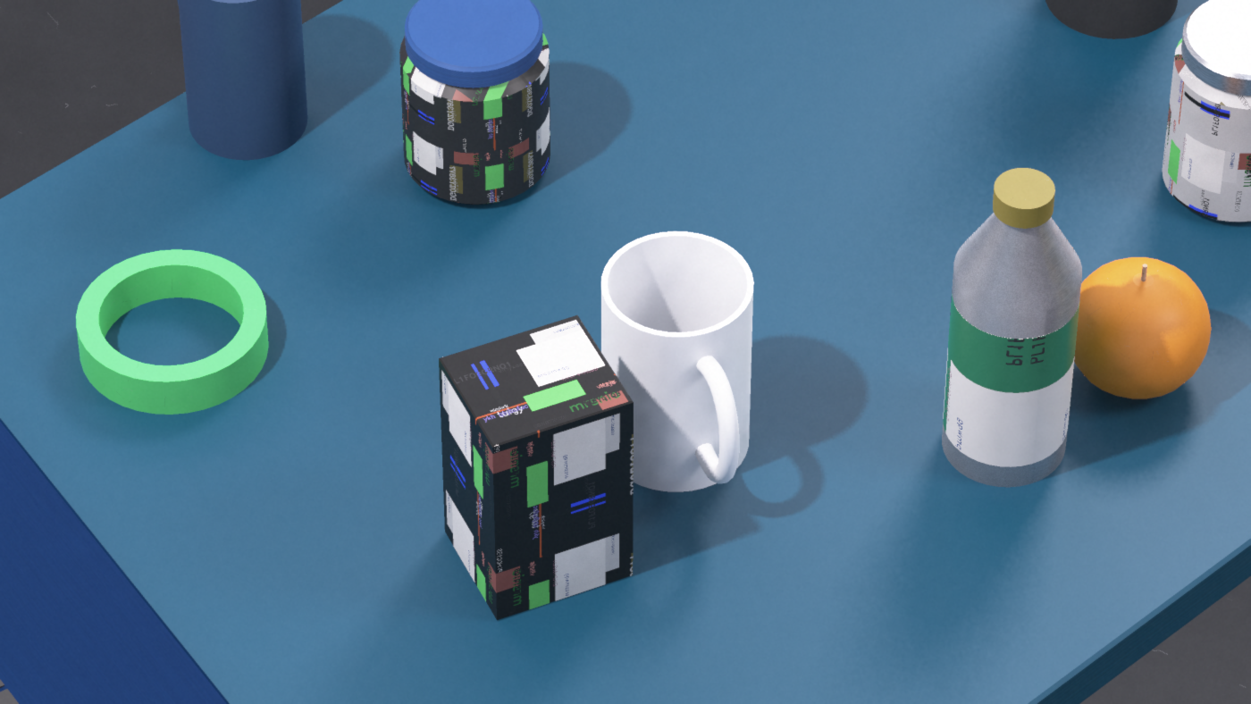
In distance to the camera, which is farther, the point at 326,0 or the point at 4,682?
the point at 326,0

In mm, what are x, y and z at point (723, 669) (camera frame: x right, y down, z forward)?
(48, 157, 2357)

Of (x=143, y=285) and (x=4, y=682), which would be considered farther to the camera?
(x=143, y=285)

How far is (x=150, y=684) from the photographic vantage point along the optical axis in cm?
233.3

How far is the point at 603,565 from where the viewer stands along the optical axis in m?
2.39

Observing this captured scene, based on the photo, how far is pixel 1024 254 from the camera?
235.0 cm

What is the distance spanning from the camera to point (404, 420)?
8.135 ft

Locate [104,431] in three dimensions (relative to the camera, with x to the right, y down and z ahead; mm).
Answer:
(-270, 41, 2474)

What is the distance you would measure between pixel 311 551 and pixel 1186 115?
529 mm

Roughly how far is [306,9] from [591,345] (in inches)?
55.65

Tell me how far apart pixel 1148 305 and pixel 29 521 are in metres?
0.58

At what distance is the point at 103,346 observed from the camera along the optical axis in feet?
8.15

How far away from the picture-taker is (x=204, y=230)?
8.470ft

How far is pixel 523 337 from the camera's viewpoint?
2345mm

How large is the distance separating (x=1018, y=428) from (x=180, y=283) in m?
0.46

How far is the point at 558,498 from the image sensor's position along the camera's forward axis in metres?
2.34

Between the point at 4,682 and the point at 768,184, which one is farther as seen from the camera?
the point at 768,184

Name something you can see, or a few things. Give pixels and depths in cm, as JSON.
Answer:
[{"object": "jar", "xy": [475, 98], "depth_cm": 253.7}, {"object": "mug", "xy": [682, 356], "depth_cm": 237.5}]
